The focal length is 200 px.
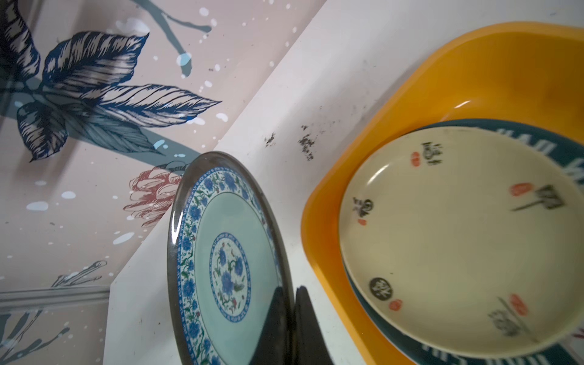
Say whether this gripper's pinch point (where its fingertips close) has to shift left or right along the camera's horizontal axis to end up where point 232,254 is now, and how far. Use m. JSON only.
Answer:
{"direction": "left", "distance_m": 0.042}

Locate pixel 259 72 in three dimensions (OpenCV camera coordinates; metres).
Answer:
(-0.073, -0.229, 0.468)

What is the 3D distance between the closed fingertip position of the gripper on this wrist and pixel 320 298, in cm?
19.5

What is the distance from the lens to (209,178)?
15.4 centimetres

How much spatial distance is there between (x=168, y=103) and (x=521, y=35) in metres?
0.520

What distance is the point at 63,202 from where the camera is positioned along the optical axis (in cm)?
48.1

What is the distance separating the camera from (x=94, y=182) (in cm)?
47.9

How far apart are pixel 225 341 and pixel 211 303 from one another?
0.090 ft

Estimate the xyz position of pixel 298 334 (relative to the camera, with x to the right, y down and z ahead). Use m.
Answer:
(0.003, 0.048, 0.068)

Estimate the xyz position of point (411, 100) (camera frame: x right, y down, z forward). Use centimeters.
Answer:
(11.6, -7.1, 19.7)

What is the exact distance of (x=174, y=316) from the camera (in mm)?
173

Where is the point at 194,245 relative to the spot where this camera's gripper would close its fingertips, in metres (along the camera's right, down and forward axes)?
(-0.081, 0.002, 0.081)

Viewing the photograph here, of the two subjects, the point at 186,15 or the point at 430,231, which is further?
the point at 186,15

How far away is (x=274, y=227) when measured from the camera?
10.9 centimetres

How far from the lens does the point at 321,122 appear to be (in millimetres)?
336

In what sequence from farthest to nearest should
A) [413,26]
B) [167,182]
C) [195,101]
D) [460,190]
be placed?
[167,182], [195,101], [413,26], [460,190]

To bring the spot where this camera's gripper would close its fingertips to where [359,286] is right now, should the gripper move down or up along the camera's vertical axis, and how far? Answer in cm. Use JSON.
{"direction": "down", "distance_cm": 3.7}

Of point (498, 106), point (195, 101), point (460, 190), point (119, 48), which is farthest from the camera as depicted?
point (195, 101)

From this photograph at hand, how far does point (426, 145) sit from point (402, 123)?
3.8cm

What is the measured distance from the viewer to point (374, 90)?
0.960 ft

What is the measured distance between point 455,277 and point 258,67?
47.6cm

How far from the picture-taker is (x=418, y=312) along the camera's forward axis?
0.155 meters

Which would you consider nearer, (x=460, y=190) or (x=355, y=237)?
(x=460, y=190)

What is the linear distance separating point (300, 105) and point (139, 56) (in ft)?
0.992

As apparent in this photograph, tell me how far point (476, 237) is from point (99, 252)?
0.871m

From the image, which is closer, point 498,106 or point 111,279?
point 498,106

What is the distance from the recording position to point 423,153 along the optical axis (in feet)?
0.598
